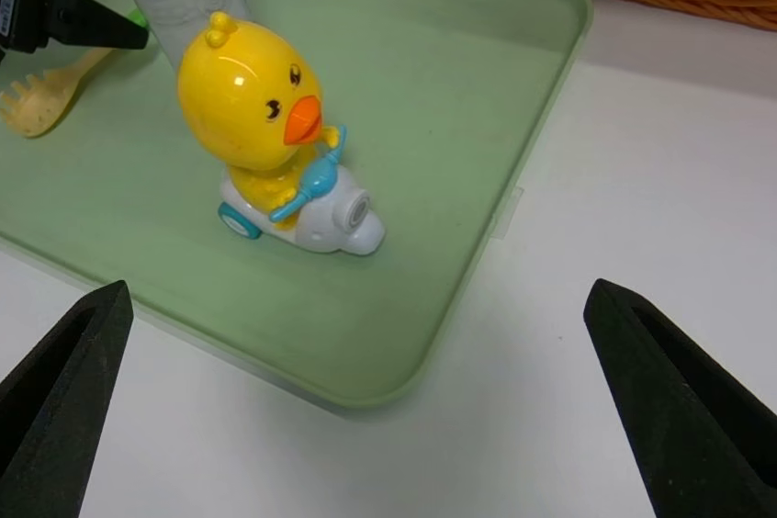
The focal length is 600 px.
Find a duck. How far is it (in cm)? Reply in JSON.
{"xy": [249, 85], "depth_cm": 21.8}
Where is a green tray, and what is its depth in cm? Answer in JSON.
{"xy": [441, 62], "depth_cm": 33.4}
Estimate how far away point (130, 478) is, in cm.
29.3
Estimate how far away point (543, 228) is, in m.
0.288
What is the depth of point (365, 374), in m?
0.281
